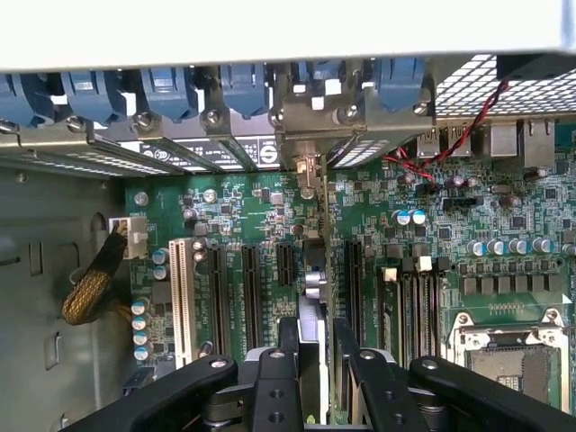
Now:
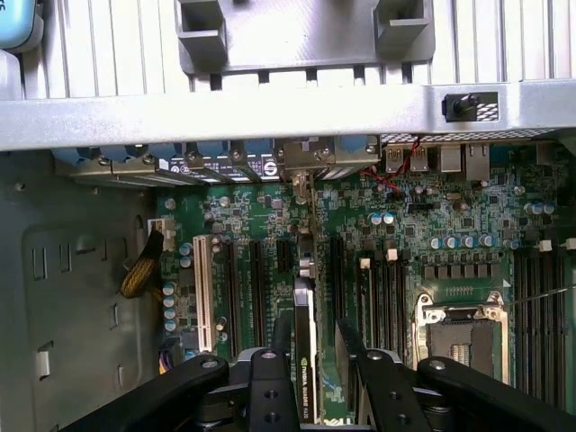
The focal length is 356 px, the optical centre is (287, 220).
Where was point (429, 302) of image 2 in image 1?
[469, 323]
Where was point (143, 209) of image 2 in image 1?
[106, 205]
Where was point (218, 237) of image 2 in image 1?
[202, 240]
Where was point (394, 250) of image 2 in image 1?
[428, 258]
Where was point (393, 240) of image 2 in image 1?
[424, 245]
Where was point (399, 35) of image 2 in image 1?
out of view
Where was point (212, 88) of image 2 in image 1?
hidden
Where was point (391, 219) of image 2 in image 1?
[422, 217]
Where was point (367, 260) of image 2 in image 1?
[393, 271]
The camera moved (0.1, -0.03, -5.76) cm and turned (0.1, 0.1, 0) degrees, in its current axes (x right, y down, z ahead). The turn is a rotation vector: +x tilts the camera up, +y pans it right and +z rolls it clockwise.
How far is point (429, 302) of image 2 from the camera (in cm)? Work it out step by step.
In image 1: (469, 323)
Lens distortion: small
Corrected for the turn = (469, 323) rotated by (-0.1, -0.1, 0) degrees = (468, 324)
Shift in x = 468 - 429 = 39 px
Pixels from centre = 468 - 287 = 181 px
Depth = (focal length * move right - pixels from centre * move ahead) / shift = (356 * 0.1 - 181 * (-5.76)) / 39 = (35.6 - (-1042.56)) / 39 = 1078.16 / 39 = 27.6 cm
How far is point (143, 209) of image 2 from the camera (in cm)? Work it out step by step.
In image 1: (106, 205)
Lens distortion: small
Corrected for the turn = (106, 205) rotated by (-0.1, -0.1, 0) degrees = (105, 206)
Shift in x = 105 - 143 = -38 px
Pixels from centre = 105 - 287 = -182 px
Depth = (focal length * move right - pixels from centre * move ahead) / shift = (356 * 0.1 - (-182) * (-5.76)) / (-38) = (35.6 - 1048.32) / (-38) = -1012.72 / (-38) = 26.7 cm
